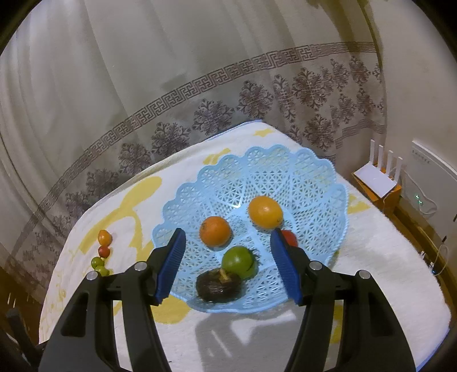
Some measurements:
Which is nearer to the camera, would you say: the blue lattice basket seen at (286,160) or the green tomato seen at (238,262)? It looks like the green tomato is nearer.
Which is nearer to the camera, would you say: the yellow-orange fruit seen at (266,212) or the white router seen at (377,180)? It looks like the yellow-orange fruit is nearer.
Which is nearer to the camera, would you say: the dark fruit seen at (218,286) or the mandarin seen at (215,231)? It looks like the dark fruit is nearer.
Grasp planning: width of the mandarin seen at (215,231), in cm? Maybe 3.7 centimeters.
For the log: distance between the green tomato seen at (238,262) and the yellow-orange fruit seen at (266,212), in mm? About 62 millimeters.
